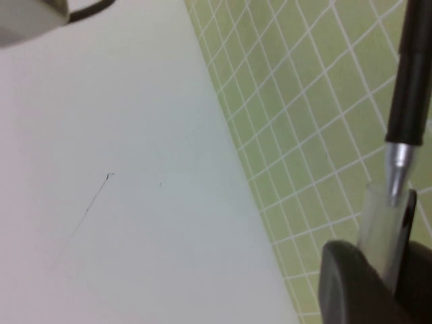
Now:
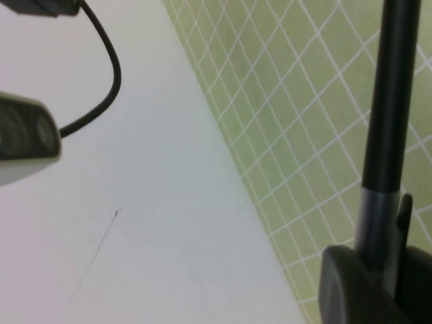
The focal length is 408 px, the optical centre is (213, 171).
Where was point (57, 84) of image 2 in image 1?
out of view
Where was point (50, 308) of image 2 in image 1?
[41, 222]
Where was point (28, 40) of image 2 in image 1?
out of view
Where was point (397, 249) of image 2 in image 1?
on the gripper
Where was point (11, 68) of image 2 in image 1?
out of view
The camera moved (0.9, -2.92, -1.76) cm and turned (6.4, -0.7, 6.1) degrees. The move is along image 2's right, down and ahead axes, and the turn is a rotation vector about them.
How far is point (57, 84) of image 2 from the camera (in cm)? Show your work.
In image 1: out of view, so can't triangulate
Depth: about 53.5 cm
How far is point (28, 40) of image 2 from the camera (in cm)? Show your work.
In image 1: out of view, so can't triangulate
Depth: about 53.8 cm
